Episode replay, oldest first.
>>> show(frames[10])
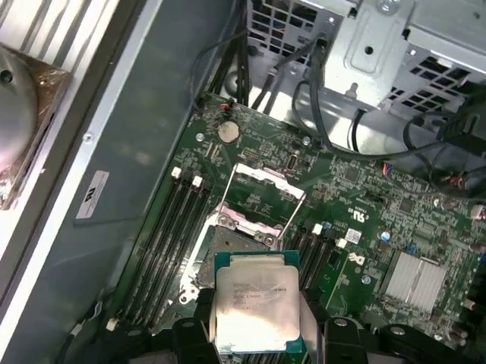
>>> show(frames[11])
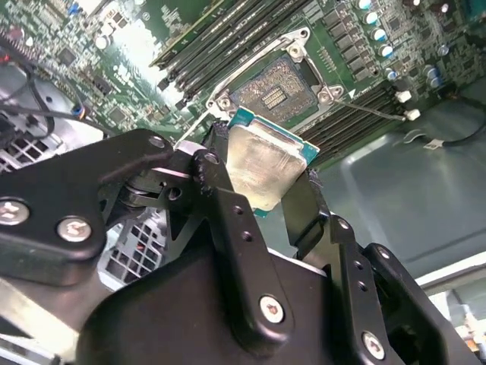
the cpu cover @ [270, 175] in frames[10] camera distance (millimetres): 284
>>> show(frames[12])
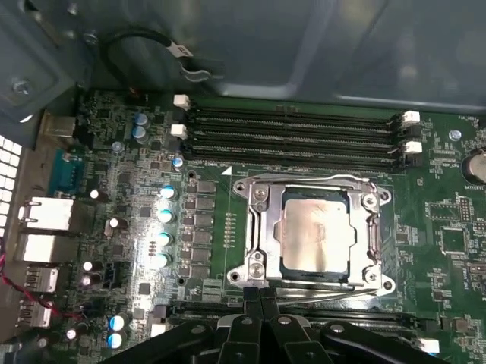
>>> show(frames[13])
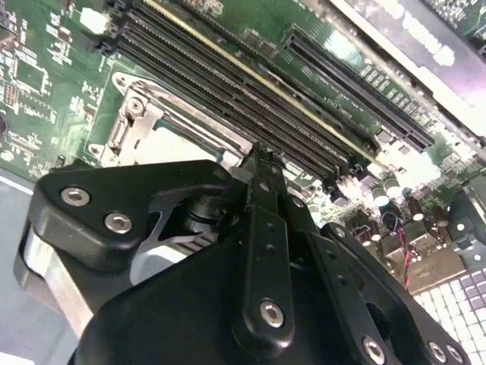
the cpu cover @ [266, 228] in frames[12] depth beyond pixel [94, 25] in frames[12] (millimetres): 36
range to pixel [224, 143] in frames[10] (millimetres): 287
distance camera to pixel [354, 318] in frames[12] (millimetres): 177
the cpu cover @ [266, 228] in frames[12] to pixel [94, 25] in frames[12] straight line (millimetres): 142
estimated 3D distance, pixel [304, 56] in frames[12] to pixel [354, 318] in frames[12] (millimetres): 154
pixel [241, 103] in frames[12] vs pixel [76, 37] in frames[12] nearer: pixel [76, 37] in frames[12]
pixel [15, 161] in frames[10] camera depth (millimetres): 302
